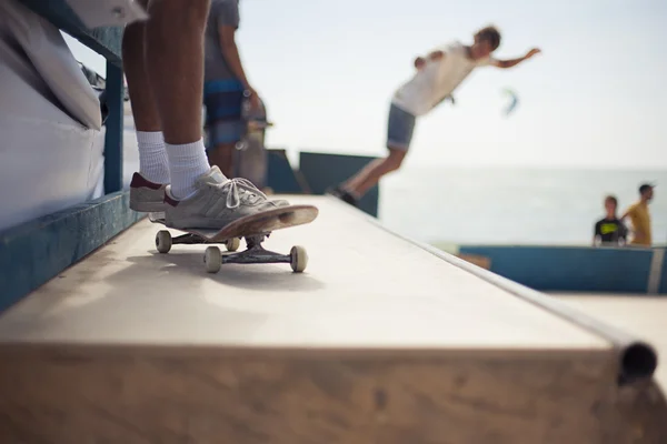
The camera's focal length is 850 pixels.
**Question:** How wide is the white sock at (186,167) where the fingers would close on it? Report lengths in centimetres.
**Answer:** Probably around 8 cm.

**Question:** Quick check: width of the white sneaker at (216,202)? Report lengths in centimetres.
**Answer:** About 13 cm across.

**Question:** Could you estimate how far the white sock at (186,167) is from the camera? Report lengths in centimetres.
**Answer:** That's 176 cm.

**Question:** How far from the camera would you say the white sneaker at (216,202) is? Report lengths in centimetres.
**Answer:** Looks like 173 cm.

